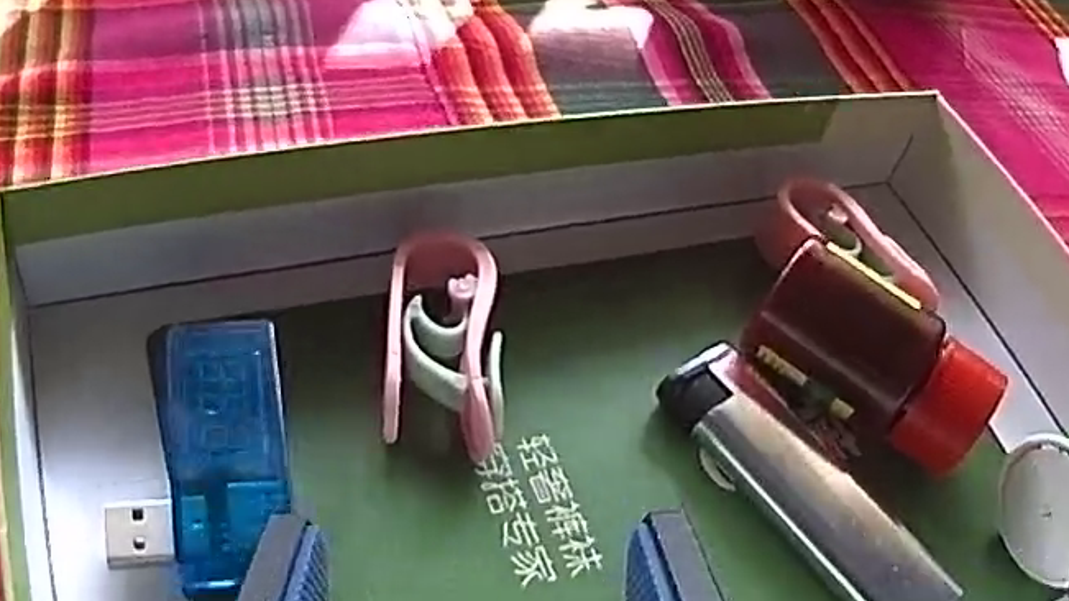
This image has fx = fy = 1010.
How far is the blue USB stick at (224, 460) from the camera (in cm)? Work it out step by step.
Real size ≈ 2.2 cm
Opposite edges: (166, 467), (288, 453)
Size in the image = sqrt((288 - 166)^2 + (467 - 453)^2) = 123 px
Distance from the camera = focal length * real size / size in the image = 1010 * 2.2 / 123 = 18.1 cm
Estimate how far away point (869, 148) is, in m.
0.26
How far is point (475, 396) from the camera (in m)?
0.19
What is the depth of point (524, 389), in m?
0.21
